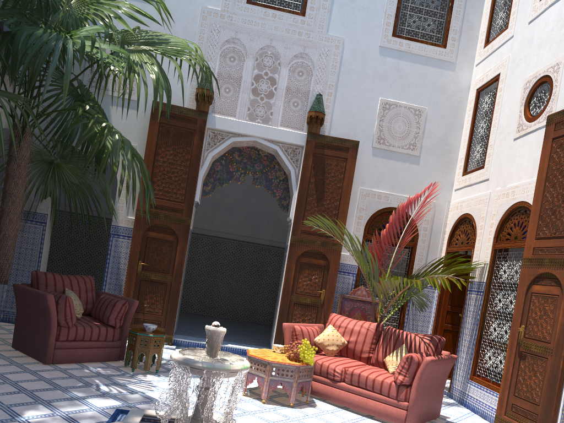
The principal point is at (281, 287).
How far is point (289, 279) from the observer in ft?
17.3

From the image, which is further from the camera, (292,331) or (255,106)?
(255,106)

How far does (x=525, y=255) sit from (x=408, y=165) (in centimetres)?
206

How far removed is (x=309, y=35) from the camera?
17.2 feet

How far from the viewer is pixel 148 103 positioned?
16.7 ft

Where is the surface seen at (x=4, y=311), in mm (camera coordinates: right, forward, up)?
(-2888, 5025, -247)

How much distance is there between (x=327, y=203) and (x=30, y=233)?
3.15 metres

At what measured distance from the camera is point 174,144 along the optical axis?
506 cm

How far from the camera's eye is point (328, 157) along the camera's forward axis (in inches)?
206

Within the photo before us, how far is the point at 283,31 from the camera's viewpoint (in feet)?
17.1

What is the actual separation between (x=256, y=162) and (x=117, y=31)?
6.50 ft

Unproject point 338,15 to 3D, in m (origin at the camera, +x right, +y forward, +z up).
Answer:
(0.62, 5.29, 2.98)

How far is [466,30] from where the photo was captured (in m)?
5.46

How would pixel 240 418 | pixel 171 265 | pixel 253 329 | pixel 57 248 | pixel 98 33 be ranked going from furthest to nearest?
pixel 57 248
pixel 253 329
pixel 171 265
pixel 98 33
pixel 240 418

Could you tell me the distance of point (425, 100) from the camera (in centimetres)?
544

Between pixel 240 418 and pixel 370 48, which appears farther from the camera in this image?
pixel 370 48

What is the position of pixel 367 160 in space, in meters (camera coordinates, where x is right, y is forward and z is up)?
(0.96, 5.40, 1.43)

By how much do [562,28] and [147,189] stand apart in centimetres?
371

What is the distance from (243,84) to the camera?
17.1ft

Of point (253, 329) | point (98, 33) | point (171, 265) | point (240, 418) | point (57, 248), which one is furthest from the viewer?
point (57, 248)

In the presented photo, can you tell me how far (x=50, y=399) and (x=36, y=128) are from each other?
10.9 feet

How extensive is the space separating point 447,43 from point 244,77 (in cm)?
233

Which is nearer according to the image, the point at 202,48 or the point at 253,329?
the point at 202,48
